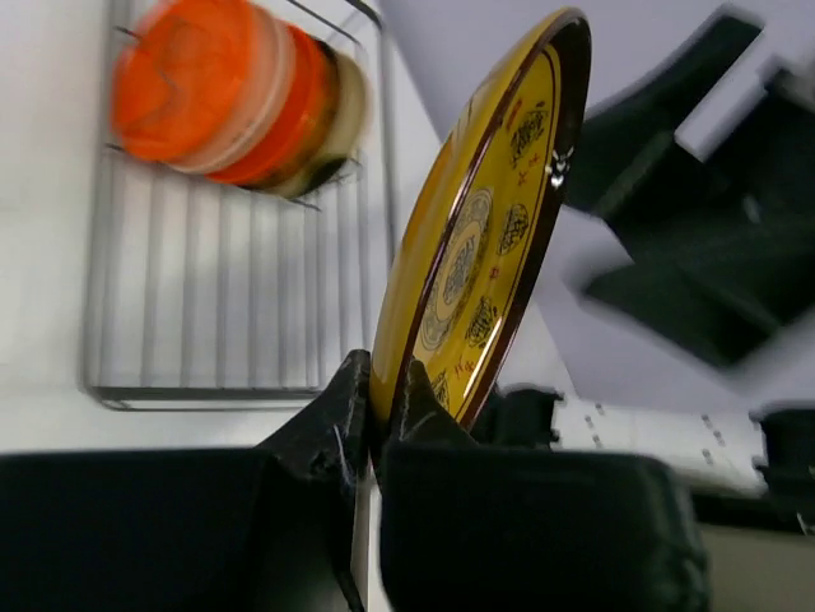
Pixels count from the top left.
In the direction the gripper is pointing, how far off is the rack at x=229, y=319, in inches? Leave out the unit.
7.7
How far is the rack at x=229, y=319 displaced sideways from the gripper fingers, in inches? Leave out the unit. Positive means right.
-6.2
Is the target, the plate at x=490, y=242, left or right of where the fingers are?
right
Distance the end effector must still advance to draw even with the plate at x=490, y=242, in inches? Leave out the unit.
2.5
